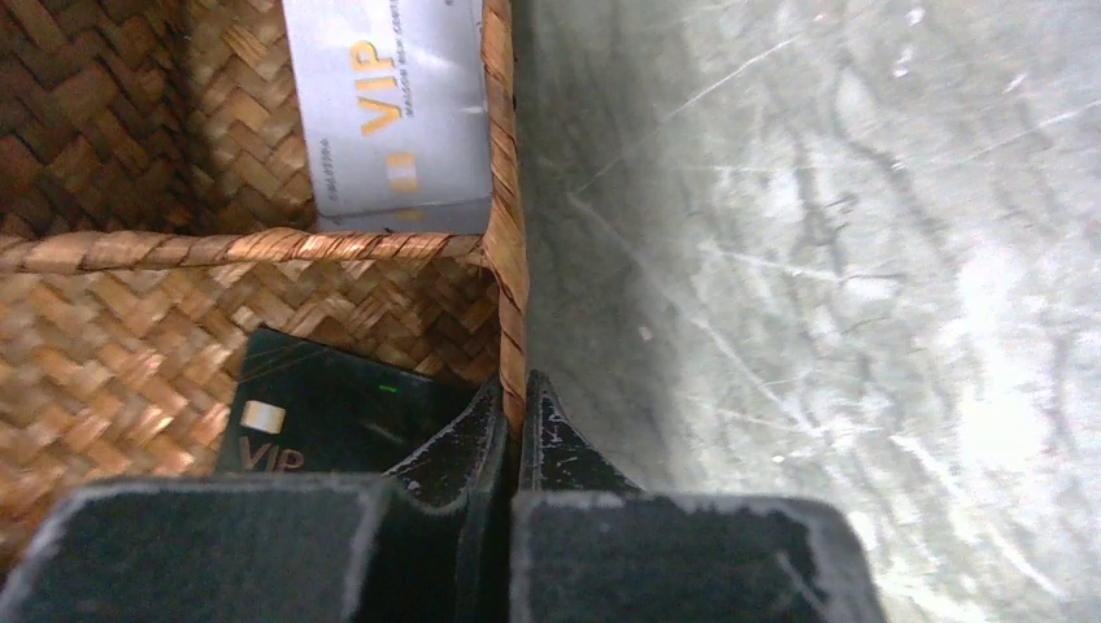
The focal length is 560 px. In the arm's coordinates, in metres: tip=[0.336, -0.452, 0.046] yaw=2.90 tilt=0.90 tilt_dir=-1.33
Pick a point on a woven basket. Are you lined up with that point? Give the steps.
Woven basket: at (162, 258)
Spot straight below the gripper: (574, 362)
Offset right in the picture ~ -0.043 m
Offset up in the picture ~ 0.033 m
Picture right, in the arm's axes = (cos(yaw), sin(yaw)) = (cos(2.90), sin(2.90)) = (-0.971, 0.239)
Picture up, in the arm's axes = (-sin(yaw), cos(yaw)) = (-0.239, -0.971)
Move = offset right * picture right + offset up * picture up = -0.043 * (-0.971, 0.239) + 0.033 * (-0.239, -0.971) = (0.034, -0.042) m
New position = tip + move = (0.336, -0.452) + (0.034, -0.042) = (0.370, -0.494) m
Length of the move = sqrt(0.034**2 + (-0.042)**2) = 0.054 m
Lined up (within 0.02 m)? 0.054 >= 0.02, so no
